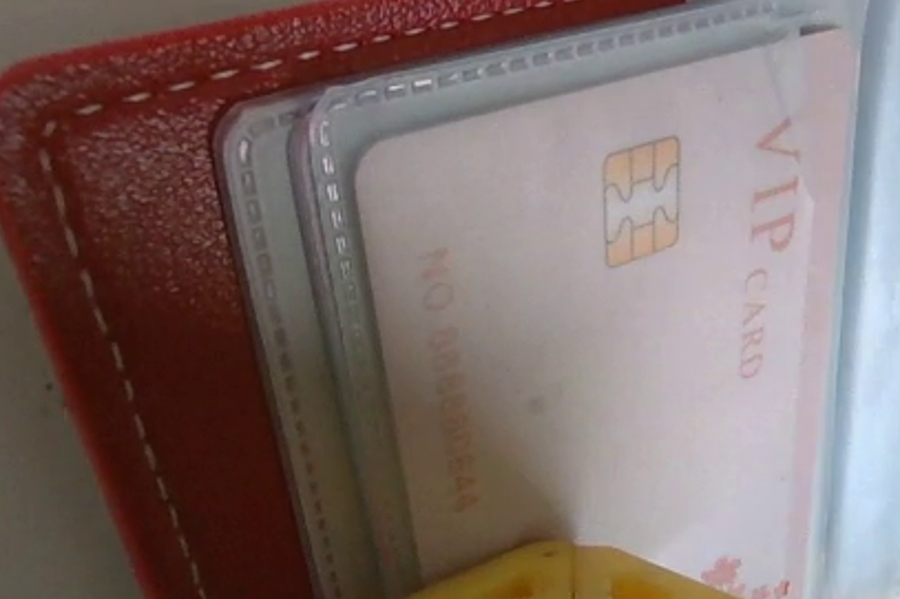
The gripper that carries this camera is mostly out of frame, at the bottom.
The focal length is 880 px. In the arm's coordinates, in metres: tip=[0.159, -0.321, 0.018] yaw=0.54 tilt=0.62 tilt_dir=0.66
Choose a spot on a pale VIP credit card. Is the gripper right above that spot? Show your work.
Pale VIP credit card: pixel (600, 264)
Going straight down, the gripper lands at: (522, 542)
Offset right in the picture ≈ 0.003 m
Offset up in the picture ≈ 0.037 m
Picture right, in the arm's axes = (cos(yaw), sin(yaw)) = (cos(0.54), sin(0.54)) = (0.858, 0.514)
Picture up, in the arm's axes = (-sin(yaw), cos(yaw)) = (-0.514, 0.858)
Move = offset right * picture right + offset up * picture up = 0.003 * (0.858, 0.514) + 0.037 * (-0.514, 0.858) = (-0.016, 0.033) m
New position = tip + move = (0.159, -0.321) + (-0.016, 0.033) = (0.143, -0.288) m
Length of the move = sqrt((-0.016)^2 + 0.033^2) = 0.037 m
Lined up (within 0.02 m)? 0.037 >= 0.02, so no
